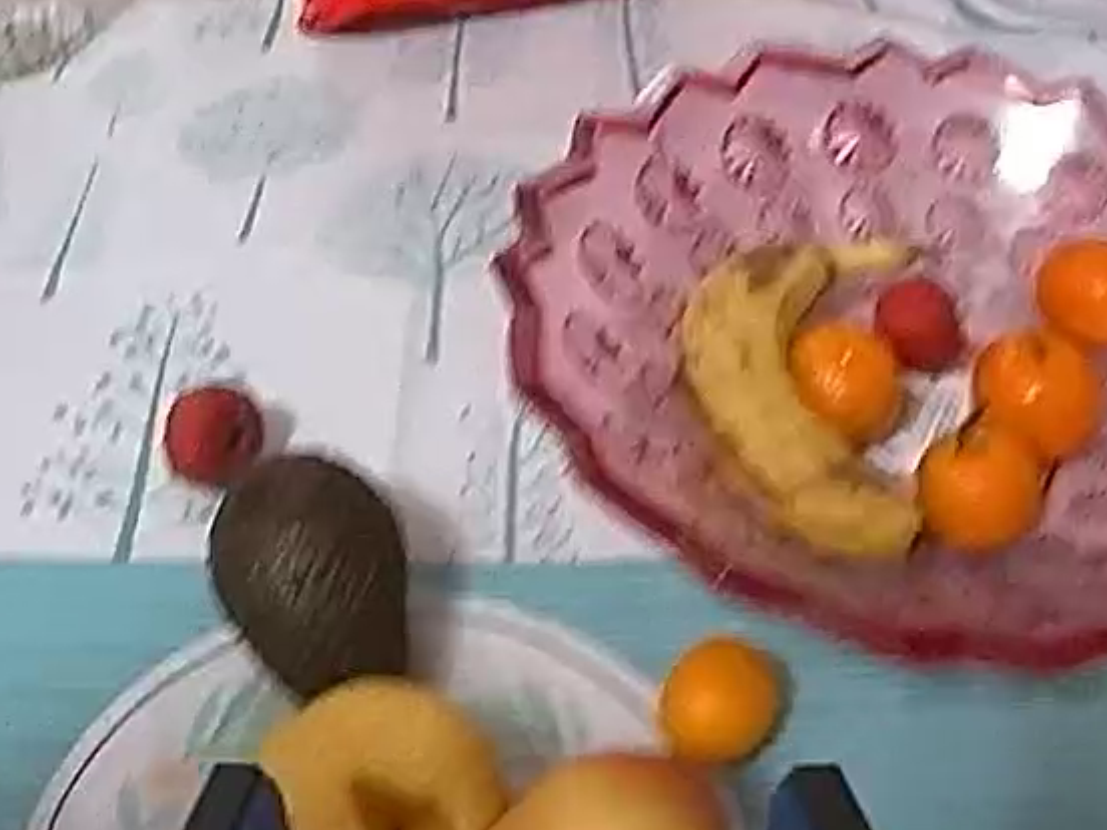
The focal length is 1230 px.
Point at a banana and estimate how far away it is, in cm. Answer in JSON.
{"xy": [773, 399], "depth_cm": 35.4}
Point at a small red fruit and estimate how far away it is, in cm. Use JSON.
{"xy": [215, 434], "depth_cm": 38.7}
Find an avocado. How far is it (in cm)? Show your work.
Pixel: (311, 580)
Endpoints: (215, 597), (410, 548)
Apparent size = √((410 − 215)² + (597 − 548)²) = 201 px
Physical size ≈ 5.6 cm
Distance from the camera = focal length × physical size ÷ apparent size = 1230 × 5.6 ÷ 201 = 34.3 cm
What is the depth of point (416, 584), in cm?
37.7
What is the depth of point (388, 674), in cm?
32.7
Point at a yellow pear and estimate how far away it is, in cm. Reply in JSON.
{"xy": [372, 820], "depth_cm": 27.4}
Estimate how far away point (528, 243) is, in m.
0.372
